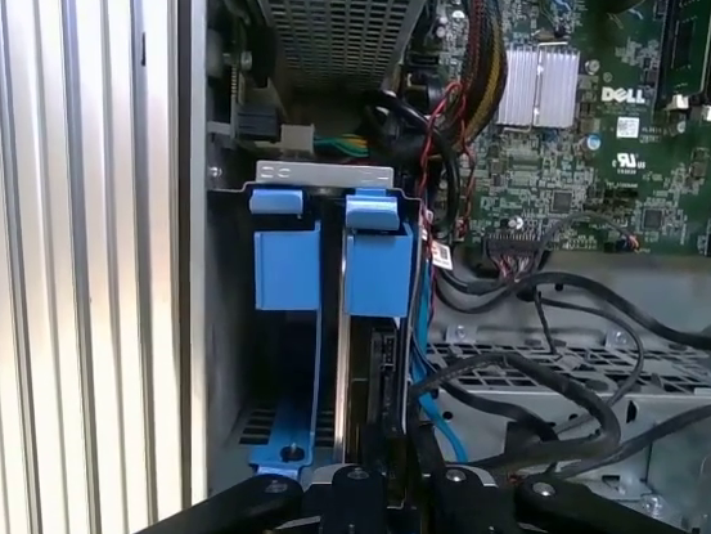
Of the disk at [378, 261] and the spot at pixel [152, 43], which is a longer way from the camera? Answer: The spot at pixel [152, 43] lies farther out.
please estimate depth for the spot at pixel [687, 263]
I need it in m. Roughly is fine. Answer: About 0.33 m from the camera.
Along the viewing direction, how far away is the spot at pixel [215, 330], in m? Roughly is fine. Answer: Around 0.18 m.
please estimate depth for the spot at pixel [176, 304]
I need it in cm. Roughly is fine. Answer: I'd estimate 32 cm.
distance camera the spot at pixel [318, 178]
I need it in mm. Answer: The depth is 164 mm.
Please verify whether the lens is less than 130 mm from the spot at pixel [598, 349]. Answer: no
